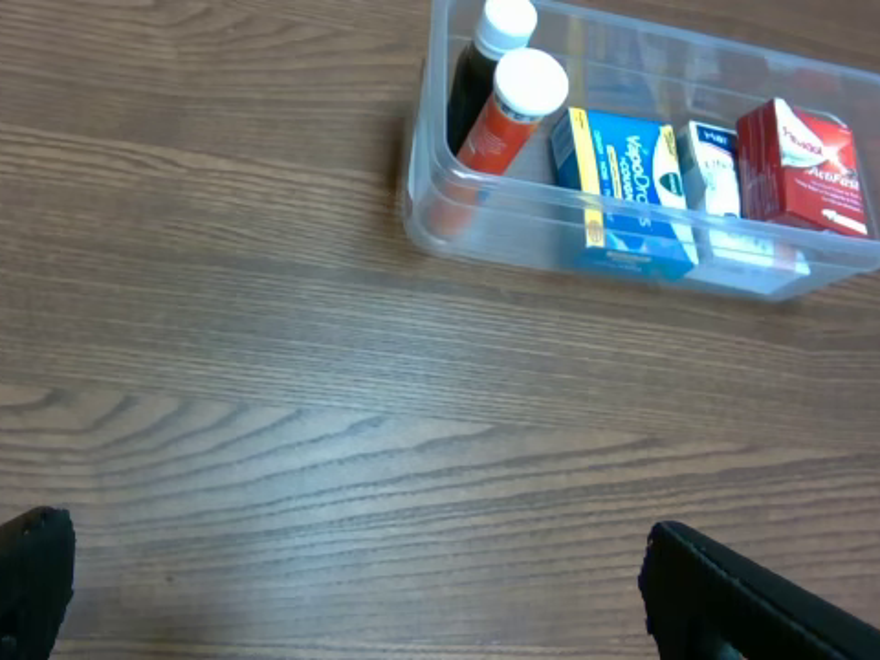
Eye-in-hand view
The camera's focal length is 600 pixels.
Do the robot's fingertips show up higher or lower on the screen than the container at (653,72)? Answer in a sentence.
The robot's fingertips are lower in the shot.
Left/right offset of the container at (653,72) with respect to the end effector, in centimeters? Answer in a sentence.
With respect to the gripper tips, the lateral displacement of the container at (653,72) is 19.3 cm to the right.
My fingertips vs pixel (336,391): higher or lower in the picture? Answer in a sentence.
The fingertips are lower in the picture.
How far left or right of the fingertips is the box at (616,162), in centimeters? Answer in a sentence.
Lining my fingers up with the box at (616,162) takes a sideways move of 17.4 cm to the right.
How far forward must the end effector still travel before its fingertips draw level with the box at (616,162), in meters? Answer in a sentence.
Projected onto the approach axis, the distance from the fingertips to the box at (616,162) comes to 0.336 m.
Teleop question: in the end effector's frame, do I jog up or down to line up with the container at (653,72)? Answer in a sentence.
In the gripper's own frame, pointing straight at the container at (653,72) requires the gripper to move up.
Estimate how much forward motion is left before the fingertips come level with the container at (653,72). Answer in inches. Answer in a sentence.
Measured along the approach axis, the fingertips are short of the container at (653,72) by 13.7 in.
